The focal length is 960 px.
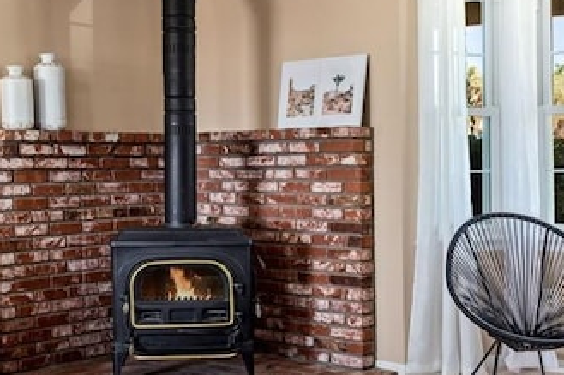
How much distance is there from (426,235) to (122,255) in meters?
1.52

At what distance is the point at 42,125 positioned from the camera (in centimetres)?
498

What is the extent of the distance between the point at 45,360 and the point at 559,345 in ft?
8.47

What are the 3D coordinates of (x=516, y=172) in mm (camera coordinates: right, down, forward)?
(1204, -78, 5061)

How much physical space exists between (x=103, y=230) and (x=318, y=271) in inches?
48.0

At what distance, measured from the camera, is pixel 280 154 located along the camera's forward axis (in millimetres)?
5344

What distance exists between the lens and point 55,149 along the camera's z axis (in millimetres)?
5047

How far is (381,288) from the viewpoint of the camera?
5054 mm

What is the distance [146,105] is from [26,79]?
999 millimetres

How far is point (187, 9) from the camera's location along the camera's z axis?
16.6 feet

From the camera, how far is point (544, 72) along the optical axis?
17.1 ft

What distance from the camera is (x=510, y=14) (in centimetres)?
507

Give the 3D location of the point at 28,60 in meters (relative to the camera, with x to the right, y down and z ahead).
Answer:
(-1.34, -0.67, 5.05)

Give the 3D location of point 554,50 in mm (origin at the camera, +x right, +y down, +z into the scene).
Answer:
(1428, -720, 5198)

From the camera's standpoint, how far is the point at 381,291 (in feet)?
16.6

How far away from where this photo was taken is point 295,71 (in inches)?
211

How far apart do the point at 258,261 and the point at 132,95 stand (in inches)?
48.1

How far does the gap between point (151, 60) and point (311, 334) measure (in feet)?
6.20
